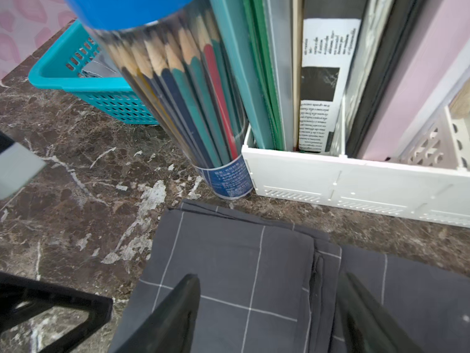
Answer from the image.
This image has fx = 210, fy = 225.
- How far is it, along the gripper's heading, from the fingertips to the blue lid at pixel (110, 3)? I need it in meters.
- Around 0.037m to go.
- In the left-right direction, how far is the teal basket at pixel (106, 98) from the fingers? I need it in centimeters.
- Looks like 19.9cm left.
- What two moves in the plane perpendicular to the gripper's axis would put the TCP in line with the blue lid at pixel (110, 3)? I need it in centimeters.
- It's 6.1cm left and 10.4cm up.
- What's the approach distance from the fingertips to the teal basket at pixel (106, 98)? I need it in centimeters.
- 20.4cm in the pointing direction.
